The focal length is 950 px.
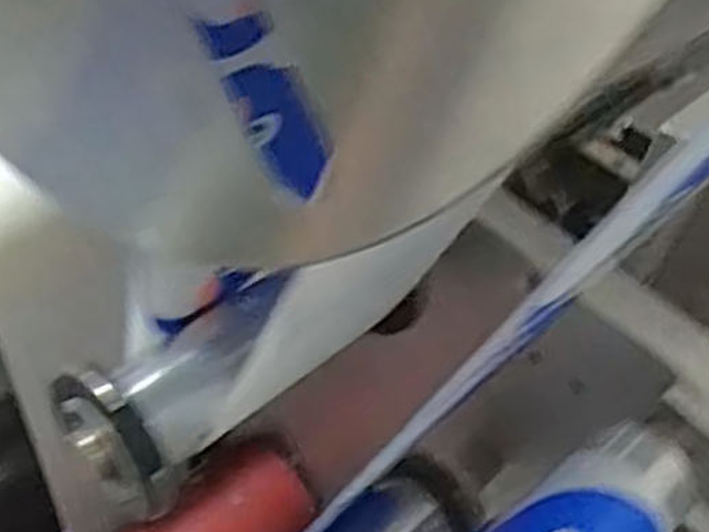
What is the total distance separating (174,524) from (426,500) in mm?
142

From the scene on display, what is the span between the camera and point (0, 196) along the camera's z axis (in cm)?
31.4

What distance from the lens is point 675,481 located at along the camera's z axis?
0.818 feet

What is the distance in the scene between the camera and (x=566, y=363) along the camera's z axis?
0.955ft

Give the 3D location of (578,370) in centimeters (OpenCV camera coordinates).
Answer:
(6.6, 3.1, 29.0)

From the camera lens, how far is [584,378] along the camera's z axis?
290 mm

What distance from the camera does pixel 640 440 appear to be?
0.25 metres

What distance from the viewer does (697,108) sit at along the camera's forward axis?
0.41 m

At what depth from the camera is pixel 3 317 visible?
336 millimetres

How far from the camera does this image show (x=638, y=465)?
24.6 centimetres

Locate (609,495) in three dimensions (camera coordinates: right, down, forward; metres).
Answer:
(0.061, 0.055, 0.235)

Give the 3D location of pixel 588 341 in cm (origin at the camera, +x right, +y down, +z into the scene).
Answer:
(6.7, 2.2, 28.5)

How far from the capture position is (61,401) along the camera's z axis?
231mm
